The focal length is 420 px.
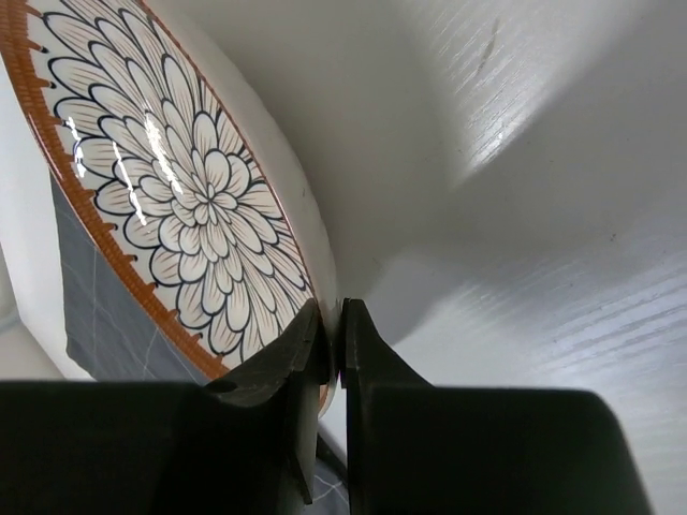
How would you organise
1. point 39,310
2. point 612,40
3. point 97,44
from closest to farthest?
point 612,40 → point 97,44 → point 39,310

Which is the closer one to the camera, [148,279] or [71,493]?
[71,493]

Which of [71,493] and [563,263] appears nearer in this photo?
[71,493]

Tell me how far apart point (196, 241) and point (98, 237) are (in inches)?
2.19

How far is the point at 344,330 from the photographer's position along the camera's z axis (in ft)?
0.394

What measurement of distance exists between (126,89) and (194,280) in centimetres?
9.5

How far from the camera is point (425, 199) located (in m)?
0.141

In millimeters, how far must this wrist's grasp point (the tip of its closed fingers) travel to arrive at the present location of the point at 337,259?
35

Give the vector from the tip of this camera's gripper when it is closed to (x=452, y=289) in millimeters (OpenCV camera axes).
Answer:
(41, -7, 1)

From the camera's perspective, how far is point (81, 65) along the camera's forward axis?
17.8cm

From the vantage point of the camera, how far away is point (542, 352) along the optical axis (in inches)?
5.48

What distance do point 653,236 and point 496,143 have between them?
0.046 meters

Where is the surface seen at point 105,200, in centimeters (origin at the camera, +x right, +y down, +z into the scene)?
(-12.7, -2.8, 21.4)

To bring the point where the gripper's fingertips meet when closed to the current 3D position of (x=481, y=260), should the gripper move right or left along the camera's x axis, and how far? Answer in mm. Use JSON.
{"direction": "right", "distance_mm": 48}

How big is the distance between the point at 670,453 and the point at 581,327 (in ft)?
0.156

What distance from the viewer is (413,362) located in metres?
0.180

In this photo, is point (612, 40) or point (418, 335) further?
point (418, 335)

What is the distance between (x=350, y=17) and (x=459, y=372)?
13.3cm

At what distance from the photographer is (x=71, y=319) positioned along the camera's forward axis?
21.17 inches

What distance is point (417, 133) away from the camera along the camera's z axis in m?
0.132

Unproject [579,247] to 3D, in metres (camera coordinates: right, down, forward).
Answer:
(0.063, -0.002, 0.117)

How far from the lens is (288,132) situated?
0.165 m

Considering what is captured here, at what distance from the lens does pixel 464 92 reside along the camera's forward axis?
0.386ft

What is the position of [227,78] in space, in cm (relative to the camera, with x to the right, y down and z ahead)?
(-3.0, -4.2, 10.0)

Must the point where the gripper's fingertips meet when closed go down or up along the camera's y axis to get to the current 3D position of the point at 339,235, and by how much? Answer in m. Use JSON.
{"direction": "up", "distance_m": 0.027}

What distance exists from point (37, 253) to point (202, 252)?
0.424 metres

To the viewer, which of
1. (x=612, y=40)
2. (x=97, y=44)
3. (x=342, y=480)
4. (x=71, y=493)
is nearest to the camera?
(x=71, y=493)
